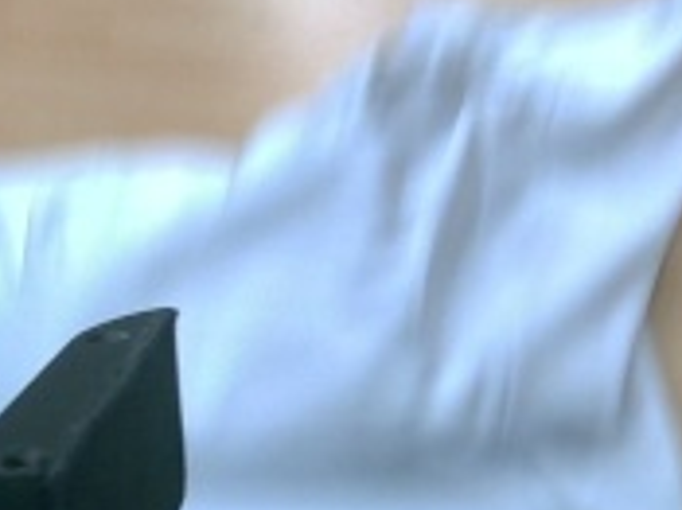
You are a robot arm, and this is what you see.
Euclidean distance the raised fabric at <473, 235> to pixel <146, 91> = 15.0 centimetres.
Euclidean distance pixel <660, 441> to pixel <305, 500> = 7.6 centimetres.
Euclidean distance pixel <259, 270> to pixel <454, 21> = 11.9 centimetres.
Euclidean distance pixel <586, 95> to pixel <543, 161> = 3.0 centimetres.
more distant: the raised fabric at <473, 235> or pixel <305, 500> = The raised fabric at <473, 235>.
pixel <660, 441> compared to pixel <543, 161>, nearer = Pixel <660, 441>.
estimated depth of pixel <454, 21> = 29.3 centimetres.
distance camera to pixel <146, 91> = 31.6 centimetres.
